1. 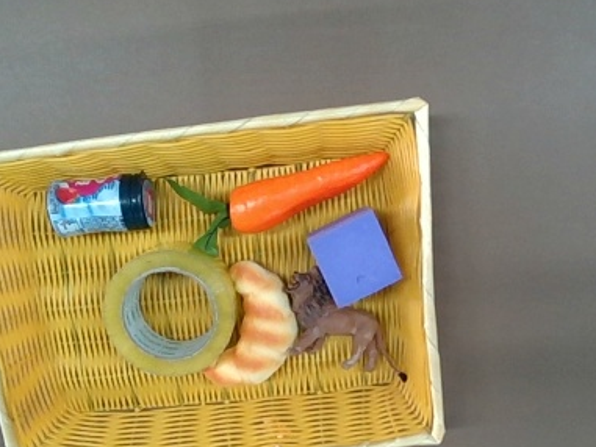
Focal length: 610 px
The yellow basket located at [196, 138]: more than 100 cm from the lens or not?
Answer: nope
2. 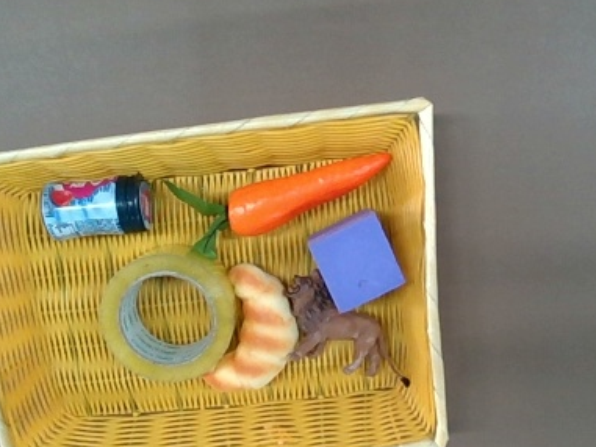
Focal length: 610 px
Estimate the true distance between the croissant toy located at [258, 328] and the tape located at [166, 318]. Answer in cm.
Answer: Somewhere around 9.6 cm.
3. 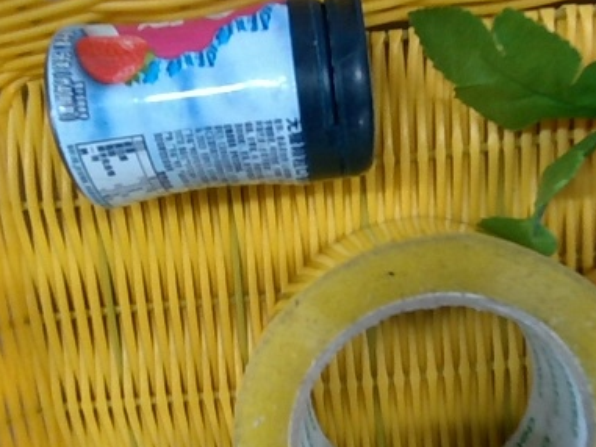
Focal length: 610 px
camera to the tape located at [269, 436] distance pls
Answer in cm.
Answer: Looks like 15.8 cm.
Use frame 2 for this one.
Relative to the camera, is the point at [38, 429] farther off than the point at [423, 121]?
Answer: yep
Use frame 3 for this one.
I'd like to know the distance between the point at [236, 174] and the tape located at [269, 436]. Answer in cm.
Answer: Best guess: 7.0 cm.
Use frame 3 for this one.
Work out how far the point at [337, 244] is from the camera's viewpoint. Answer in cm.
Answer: Approximately 19.4 cm.
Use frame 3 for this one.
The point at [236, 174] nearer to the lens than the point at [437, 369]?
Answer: yep
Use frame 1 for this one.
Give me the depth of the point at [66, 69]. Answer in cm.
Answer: 54.9 cm or so.
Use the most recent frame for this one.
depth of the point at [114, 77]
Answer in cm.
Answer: About 15.1 cm from the camera.
